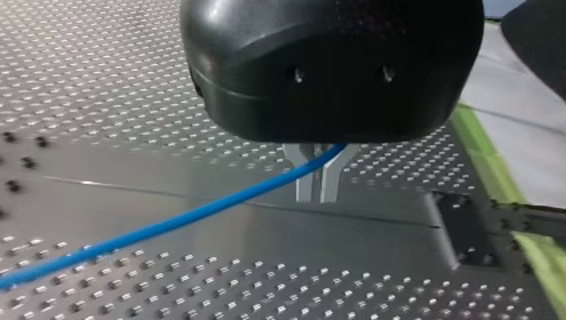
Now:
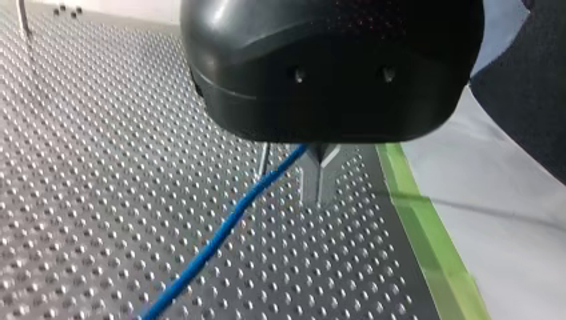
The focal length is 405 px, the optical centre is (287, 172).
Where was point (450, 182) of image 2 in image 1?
[484, 98]
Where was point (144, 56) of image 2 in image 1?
out of view
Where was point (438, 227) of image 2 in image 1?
[477, 126]
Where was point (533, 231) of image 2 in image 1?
[544, 134]
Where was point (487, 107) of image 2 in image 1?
[511, 44]
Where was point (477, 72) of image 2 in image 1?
[506, 14]
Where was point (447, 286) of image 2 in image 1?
[485, 161]
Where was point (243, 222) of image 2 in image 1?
hidden
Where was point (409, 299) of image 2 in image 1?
[460, 166]
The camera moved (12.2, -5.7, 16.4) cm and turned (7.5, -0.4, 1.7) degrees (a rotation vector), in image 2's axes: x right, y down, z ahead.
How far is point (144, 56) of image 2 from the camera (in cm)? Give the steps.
Match in image 1: out of view, so can't triangulate
Depth ≈ 66.3 cm
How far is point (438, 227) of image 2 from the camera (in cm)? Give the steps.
Match in image 1: (477, 126)
Lens distortion: small
With the camera's turn undone = (477, 126) rotated by (-7.5, 0.4, -1.7) degrees = (478, 174)
Shift in y = 174 − 227 = -53 px
Pixels from centre = 174 − 172 = 2 px
Depth = (focal length × move down − pixels from centre × move ahead) / shift = (405 × (-5.7) − 2 × 16.4) / (-53) = (-2308.5 − 32.8) / (-53) = -2341.3 / (-53) = 44.2 cm
